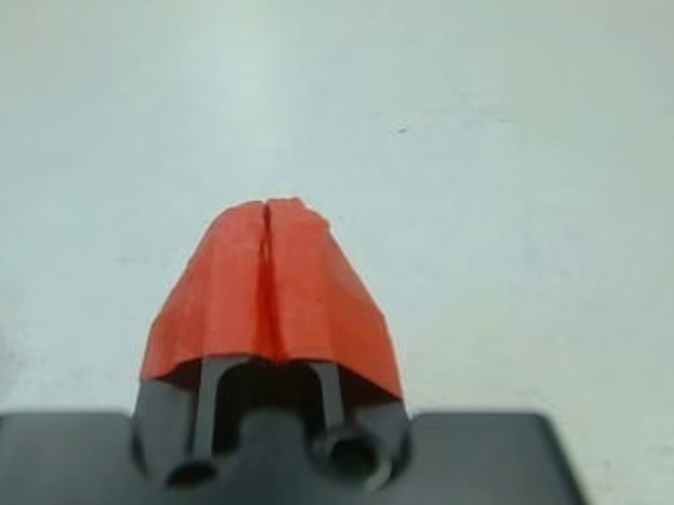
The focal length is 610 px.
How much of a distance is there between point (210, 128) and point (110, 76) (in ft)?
0.42

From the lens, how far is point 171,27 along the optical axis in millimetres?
437

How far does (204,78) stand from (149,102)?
0.121 feet

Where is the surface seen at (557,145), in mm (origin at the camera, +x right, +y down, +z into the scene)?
(81, -40, 240)

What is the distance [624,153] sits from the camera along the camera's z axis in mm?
230

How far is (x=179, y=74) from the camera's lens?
362 mm

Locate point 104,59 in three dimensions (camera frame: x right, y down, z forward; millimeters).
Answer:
(-159, -132, 402)

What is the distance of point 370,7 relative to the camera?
407 mm

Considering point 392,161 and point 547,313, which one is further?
point 392,161

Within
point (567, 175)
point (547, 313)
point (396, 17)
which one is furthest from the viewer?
point (396, 17)

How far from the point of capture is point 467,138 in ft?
0.83

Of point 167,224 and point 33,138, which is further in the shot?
point 33,138

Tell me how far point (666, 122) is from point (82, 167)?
9.70 inches

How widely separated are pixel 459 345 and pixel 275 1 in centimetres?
36.6

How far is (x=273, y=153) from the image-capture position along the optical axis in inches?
10.43

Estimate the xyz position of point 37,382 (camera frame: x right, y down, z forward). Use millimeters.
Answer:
(-88, 38, 168)

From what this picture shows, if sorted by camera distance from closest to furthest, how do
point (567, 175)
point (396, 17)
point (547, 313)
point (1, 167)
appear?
1. point (547, 313)
2. point (567, 175)
3. point (1, 167)
4. point (396, 17)

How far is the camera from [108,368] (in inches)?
6.67

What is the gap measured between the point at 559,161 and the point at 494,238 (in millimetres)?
52

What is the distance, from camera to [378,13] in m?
0.39

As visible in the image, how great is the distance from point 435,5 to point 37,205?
0.27 m

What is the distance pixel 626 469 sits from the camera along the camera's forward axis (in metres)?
0.13
